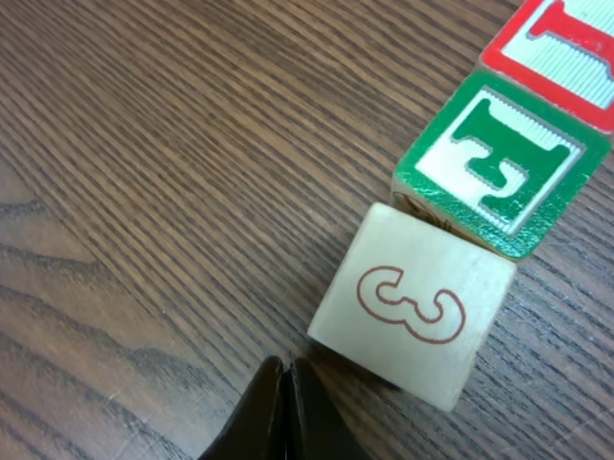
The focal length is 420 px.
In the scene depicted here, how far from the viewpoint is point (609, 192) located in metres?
0.107

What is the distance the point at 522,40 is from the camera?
88 mm

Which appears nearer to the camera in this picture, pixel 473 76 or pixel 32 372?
pixel 473 76

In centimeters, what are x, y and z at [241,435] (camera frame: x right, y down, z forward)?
(-1.0, 3.0, 6.0)

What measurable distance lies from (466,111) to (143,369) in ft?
0.346

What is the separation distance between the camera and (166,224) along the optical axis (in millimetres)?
123

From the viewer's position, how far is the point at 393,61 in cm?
12.4

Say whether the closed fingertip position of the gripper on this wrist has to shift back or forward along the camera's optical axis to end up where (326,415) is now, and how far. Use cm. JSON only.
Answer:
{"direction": "back", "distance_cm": 2.9}

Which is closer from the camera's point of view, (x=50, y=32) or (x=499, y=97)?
(x=499, y=97)

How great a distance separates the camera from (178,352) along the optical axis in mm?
115

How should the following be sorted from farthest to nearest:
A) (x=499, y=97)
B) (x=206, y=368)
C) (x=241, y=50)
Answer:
(x=241, y=50) → (x=206, y=368) → (x=499, y=97)

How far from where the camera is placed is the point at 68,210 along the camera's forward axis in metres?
0.130

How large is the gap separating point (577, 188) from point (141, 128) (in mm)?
120

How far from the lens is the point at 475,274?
0.260ft

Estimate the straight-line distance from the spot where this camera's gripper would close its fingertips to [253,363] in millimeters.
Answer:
19

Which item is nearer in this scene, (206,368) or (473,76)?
(473,76)

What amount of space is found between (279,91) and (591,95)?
7.9 centimetres

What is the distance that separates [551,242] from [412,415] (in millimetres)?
56

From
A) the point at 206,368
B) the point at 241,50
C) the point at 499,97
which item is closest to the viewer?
the point at 499,97

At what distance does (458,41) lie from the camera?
0.400 ft

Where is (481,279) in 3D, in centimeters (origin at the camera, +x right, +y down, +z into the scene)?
(3.2, 0.9, 7.9)

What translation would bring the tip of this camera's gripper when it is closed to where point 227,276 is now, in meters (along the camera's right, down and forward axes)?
(-0.017, -0.021, 0.022)

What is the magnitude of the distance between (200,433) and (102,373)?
3.4 cm

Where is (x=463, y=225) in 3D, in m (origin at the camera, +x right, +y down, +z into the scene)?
(0.030, -0.001, 0.082)

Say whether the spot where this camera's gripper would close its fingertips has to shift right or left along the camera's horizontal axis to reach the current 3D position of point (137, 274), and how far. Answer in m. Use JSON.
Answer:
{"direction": "left", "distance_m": 0.045}

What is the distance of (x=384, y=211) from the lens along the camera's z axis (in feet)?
0.274

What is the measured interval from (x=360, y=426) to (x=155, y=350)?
0.195ft
